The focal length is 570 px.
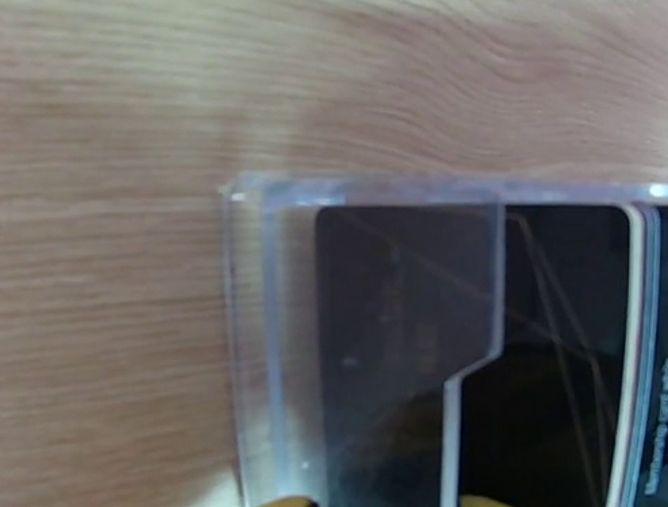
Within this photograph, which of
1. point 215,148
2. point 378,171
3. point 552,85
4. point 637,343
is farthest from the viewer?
point 552,85

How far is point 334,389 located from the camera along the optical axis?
0.308ft

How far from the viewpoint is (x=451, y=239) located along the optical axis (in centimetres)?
8.0

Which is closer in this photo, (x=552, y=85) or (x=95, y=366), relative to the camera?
(x=95, y=366)

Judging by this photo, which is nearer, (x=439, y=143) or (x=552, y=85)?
(x=439, y=143)

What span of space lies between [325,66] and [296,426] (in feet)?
0.232

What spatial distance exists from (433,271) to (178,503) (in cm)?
6.4

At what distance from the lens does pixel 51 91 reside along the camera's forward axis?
0.079m

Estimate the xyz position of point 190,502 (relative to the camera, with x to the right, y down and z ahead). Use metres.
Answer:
(-0.028, 0.047, 0.098)

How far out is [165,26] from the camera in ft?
0.291

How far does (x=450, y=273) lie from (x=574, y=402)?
2.7 cm

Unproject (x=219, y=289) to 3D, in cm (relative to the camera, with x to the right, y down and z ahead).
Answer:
(-2.0, 0.6, 9.9)

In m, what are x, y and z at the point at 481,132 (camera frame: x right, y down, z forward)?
(0.036, -0.030, 0.135)

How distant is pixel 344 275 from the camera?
0.297 feet

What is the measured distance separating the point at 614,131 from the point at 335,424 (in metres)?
0.146

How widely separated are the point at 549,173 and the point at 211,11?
0.347ft

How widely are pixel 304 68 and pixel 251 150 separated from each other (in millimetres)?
20

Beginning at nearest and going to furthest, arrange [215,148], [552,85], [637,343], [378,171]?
[637,343], [215,148], [378,171], [552,85]

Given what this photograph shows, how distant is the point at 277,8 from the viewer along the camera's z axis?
10.1 centimetres

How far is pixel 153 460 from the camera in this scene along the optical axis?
93 millimetres

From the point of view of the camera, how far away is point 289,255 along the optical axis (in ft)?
0.348

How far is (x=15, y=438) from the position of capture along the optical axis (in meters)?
0.078

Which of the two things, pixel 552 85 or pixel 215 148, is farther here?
pixel 552 85
